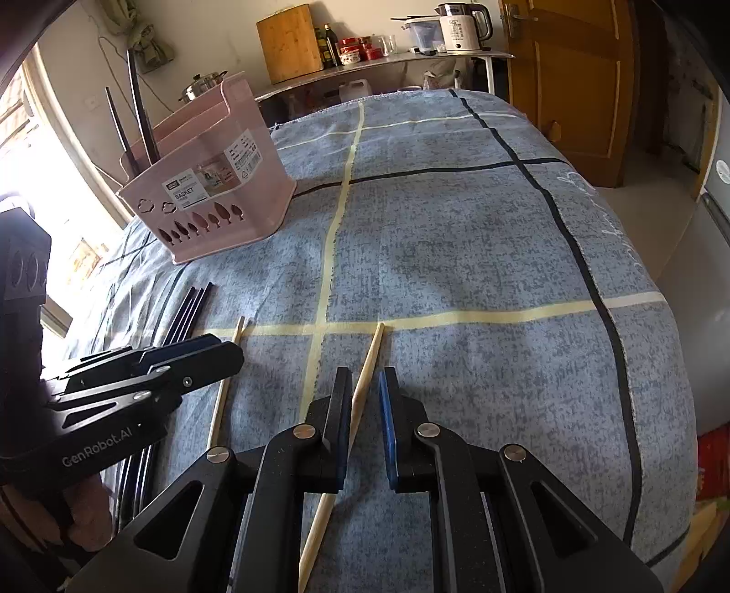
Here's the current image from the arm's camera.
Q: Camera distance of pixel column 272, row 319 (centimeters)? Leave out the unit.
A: 17.2
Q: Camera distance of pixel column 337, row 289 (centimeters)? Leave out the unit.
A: 17.2
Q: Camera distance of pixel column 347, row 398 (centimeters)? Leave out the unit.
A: 10.0
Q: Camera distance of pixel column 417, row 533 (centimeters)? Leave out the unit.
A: 8.6
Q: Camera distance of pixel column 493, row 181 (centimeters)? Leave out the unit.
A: 19.5
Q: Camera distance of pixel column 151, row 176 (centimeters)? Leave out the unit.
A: 16.9
